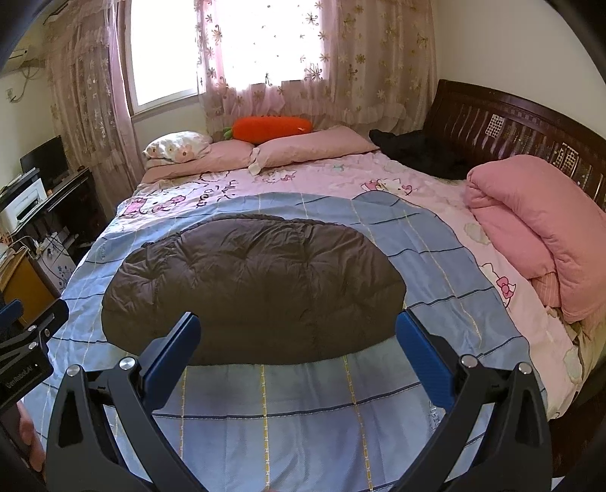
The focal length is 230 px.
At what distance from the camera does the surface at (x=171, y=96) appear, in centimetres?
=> 118.7
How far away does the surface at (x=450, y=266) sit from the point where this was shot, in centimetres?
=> 52.9
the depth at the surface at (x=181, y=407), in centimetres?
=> 29.8
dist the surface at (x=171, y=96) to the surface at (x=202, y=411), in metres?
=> 1.760
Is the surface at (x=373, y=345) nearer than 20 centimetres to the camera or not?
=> no
